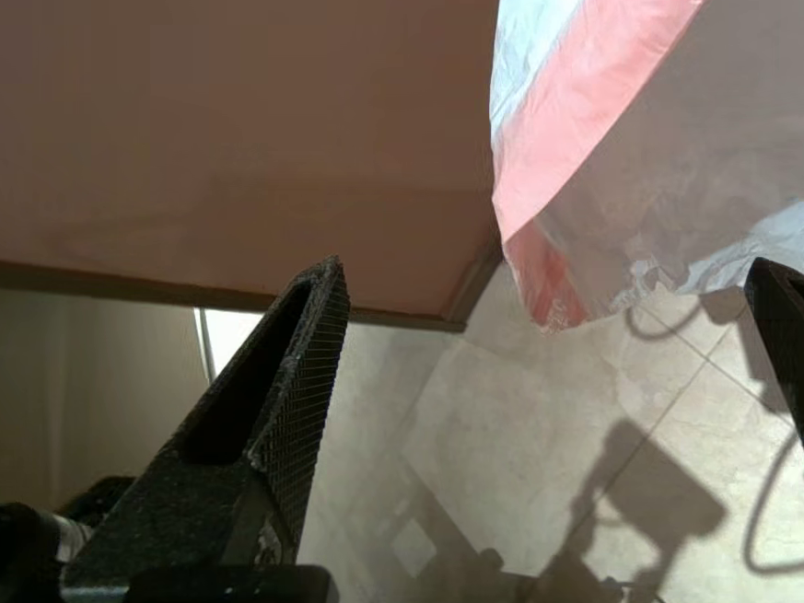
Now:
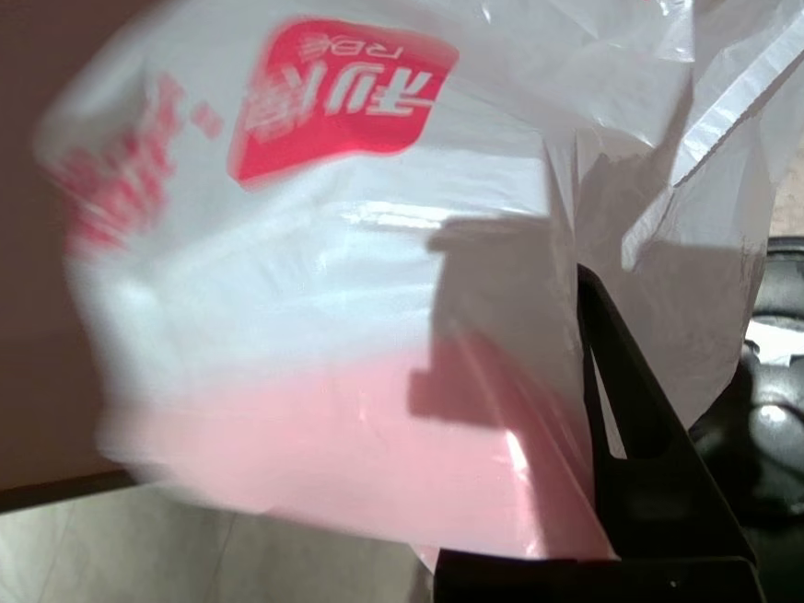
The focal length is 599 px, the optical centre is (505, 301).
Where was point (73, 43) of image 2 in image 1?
out of view
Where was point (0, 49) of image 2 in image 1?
out of view
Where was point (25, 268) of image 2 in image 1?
[312, 96]
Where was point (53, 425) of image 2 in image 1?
[311, 249]
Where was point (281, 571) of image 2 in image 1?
[466, 434]
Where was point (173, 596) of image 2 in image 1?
[373, 427]
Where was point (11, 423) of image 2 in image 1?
[281, 238]
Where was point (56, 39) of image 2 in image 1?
out of view
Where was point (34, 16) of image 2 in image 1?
out of view
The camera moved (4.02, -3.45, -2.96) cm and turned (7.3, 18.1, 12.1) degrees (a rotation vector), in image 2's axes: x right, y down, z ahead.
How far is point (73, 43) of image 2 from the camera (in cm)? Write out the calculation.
In image 1: out of view, so can't triangulate
Estimated depth ≈ 45.3 cm
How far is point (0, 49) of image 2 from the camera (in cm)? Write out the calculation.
In image 1: out of view, so can't triangulate
Estimated depth ≈ 41.7 cm
